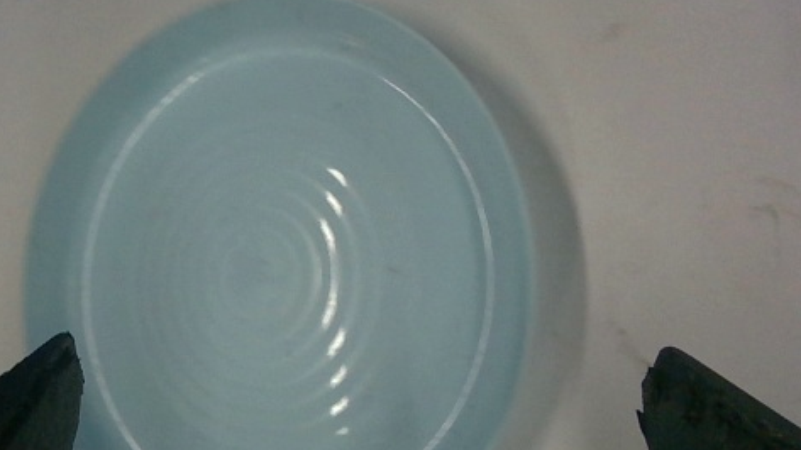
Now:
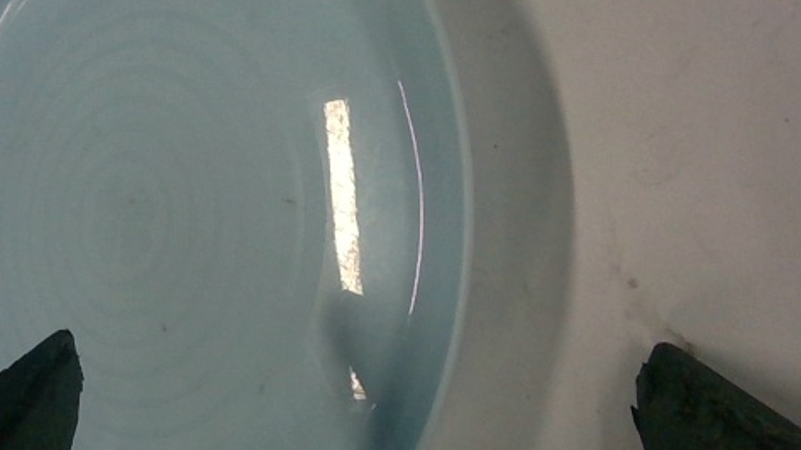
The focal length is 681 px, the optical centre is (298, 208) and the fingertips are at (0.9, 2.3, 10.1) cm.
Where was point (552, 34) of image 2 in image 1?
[573, 174]
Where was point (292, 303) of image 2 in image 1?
[391, 338]
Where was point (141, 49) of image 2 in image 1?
[273, 153]
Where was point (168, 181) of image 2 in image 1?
[293, 248]
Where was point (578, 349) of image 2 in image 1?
[587, 371]
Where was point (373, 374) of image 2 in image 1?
[452, 386]
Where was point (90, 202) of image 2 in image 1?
[225, 259]
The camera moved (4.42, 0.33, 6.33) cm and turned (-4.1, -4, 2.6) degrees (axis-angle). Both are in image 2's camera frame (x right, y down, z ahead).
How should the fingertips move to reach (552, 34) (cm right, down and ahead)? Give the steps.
Same point in image 1: (573, 174)
Lens distortion: small
Corrected for the turn = (573, 174) rotated by (4.1, 4, -2.6) degrees = (629, 109)
Disparity in x = 629 − 552 = 77 px
Pixels from centre = 629 − 298 = 331 px
Depth = (focal length × move right − pixels from centre × move ahead) / disparity = (681 × 4.42 − 331 × 6.33) / 77 = (3010.02 − 2095.23) / 77 = 914.79 / 77 = 11.9 cm
Right of the camera = (x − centre x) × depth / focal length = (552 − 298) × 11.9 / 681 = 4.4 cm
Down from the camera = (y − centre y) × depth / focal length = (34 − 208) × 11.9 / 681 = -3.0 cm
From the fingertips = (right, down, depth) − fingertips = (4.4, -3.0, 11.9) − (0.9, 2.3, 10.1) = (3.5, -5.3, 1.8) cm
Would closing now pinch that exact spot? no
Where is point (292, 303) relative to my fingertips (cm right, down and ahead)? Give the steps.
Same point in image 1: (391, 338)
Lens distortion: small
Corrected for the turn = (391, 338) rotated by (4.1, 4, -2.6) degrees = (443, 284)
Disparity in x = 443 − 292 = 151 px
Pixels from centre = 443 − 298 = 145 px
Depth = (focal length × move right − pixels from centre × move ahead) / disparity = (681 × 4.42 − 145 × 6.33) / 151 = (3010.02 − 917.85) / 151 = 2092.17 / 151 = 13.9 cm
Right of the camera = (x − centre x) × depth / focal length = (292 − 298) × 13.9 / 681 = -0.1 cm
Down from the camera = (y − centre y) × depth / focal length = (303 − 208) × 13.9 / 681 = 1.9 cm
From the fingertips = (right, down, depth) − fingertips = (-0.1, 1.9, 13.9) − (0.9, 2.3, 10.1) = (-1.0, -0.4, 3.8) cm
Would closing now pinch that exact spot? no
